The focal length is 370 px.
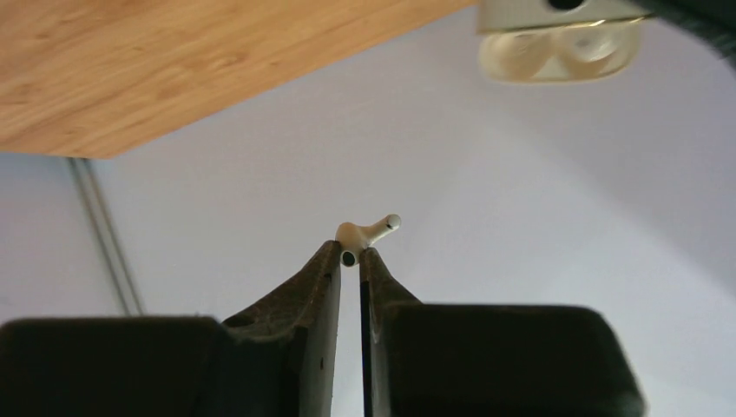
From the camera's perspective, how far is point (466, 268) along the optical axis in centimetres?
64.0

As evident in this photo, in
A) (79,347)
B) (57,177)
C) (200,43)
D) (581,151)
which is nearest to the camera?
(79,347)

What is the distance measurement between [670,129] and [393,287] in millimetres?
693

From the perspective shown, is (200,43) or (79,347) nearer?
(79,347)

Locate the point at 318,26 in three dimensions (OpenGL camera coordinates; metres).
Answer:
(-0.062, 0.241, -0.497)

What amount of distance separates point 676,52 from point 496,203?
355mm

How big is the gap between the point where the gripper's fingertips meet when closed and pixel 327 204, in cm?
51.8

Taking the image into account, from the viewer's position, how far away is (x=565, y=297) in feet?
2.039

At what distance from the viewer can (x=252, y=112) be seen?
0.669 metres

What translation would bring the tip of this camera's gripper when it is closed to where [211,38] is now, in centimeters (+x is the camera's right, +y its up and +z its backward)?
(-17.4, 21.5, -28.5)

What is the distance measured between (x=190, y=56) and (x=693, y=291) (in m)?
0.823

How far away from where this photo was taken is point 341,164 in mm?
654

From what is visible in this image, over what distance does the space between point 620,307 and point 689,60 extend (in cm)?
40.4

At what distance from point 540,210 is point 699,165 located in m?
0.247

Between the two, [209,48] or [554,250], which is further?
[554,250]

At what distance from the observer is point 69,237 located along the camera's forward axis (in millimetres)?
646

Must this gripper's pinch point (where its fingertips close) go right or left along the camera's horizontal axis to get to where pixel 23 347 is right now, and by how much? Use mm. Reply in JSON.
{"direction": "left", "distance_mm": 24}

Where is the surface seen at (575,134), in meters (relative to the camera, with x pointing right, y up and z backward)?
(0.343, 0.117, -0.600)

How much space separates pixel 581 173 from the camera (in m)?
0.604

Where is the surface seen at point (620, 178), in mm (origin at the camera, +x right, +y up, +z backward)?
(413, 45, -596)

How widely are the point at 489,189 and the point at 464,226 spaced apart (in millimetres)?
74

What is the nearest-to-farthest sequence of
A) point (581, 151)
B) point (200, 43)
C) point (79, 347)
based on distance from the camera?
point (79, 347) → point (200, 43) → point (581, 151)

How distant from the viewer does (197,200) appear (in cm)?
69.5

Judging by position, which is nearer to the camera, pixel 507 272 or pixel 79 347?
pixel 79 347

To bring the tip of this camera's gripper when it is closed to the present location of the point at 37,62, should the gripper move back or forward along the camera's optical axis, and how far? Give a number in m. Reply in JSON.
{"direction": "forward", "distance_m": 0.221}

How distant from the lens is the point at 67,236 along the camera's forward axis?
2.108 feet

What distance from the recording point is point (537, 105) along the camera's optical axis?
1.985 feet
